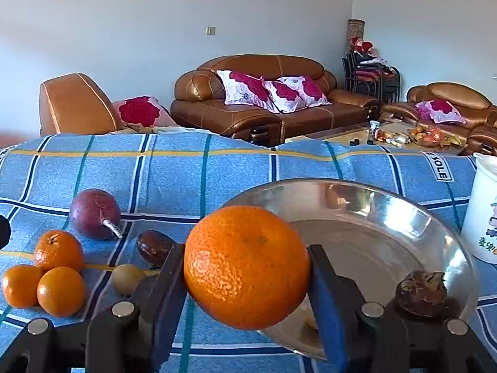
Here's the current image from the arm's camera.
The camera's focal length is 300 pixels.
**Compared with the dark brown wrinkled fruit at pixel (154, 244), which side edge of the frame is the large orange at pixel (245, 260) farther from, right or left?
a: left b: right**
a

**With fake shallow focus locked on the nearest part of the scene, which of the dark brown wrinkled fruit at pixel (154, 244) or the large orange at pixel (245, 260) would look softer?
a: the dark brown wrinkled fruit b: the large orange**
a

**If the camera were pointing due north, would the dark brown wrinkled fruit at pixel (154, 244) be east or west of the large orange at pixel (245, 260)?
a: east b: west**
b

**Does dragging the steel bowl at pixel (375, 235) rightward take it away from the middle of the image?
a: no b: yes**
b

